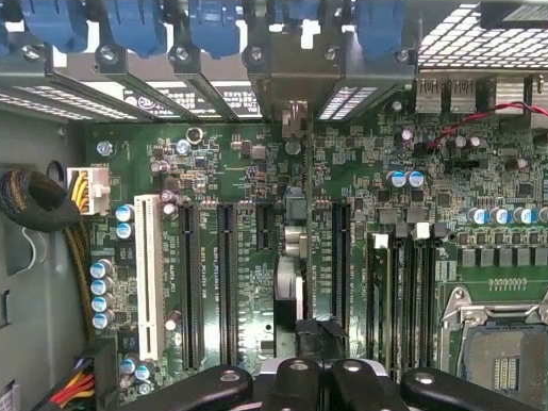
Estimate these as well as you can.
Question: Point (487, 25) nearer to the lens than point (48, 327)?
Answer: Yep

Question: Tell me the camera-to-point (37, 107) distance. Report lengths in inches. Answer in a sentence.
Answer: Relative to the camera, point (37, 107) sits at a depth of 6.7 in.

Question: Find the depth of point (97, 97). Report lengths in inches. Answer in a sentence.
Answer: Point (97, 97) appears at a camera distance of 6.2 in.

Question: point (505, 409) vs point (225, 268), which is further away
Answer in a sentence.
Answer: Of point (505, 409) and point (225, 268), the one farther from the camera is point (225, 268).

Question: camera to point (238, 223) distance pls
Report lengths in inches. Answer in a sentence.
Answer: The range from the camera to point (238, 223) is 9.0 in.

